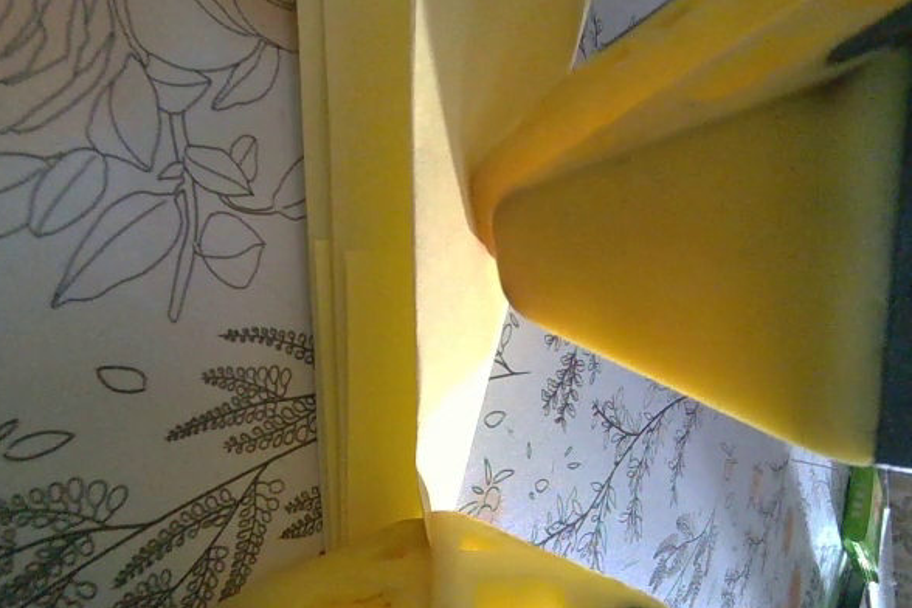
Check whether the paper at <376, 262> sits less than 70 mm away from the jaw tips. Answer: yes
